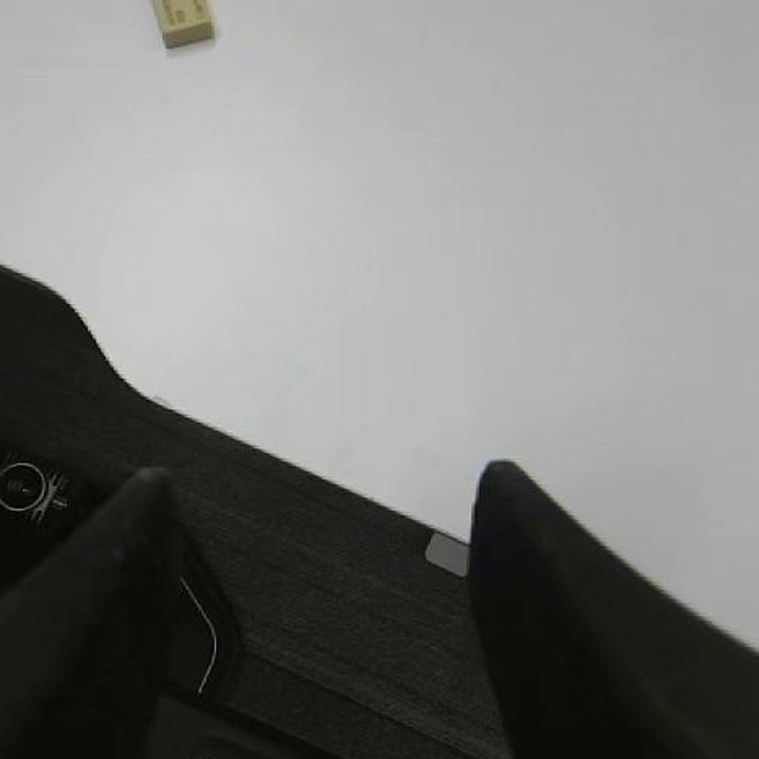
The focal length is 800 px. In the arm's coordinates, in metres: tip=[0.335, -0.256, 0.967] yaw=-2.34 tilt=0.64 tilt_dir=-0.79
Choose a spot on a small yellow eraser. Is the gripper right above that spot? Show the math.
Small yellow eraser: pixel (189, 31)
Where the gripper would land: (307, 529)
Error right in the image ~ -0.050 m
Error up in the image ~ 0.202 m
Image right, in the arm's axes = (cos(yaw), sin(yaw)) = (cos(-2.34), sin(-2.34)) = (-0.696, -0.718)
Image up, in the arm's axes = (-sin(yaw), cos(yaw)) = (0.718, -0.696)
Move = error right * image right + error up * image up = -0.050 * (-0.696, -0.718) + 0.202 * (0.718, -0.696) = (0.180, -0.105) m
New position = tip + move = (0.335, -0.256) + (0.180, -0.105) = (0.515, -0.361) m
Length of the move = sqrt(0.180**2 + (-0.105)**2) = 0.208 m
Lined up (within 0.02 m)? 0.208 >= 0.02, so no
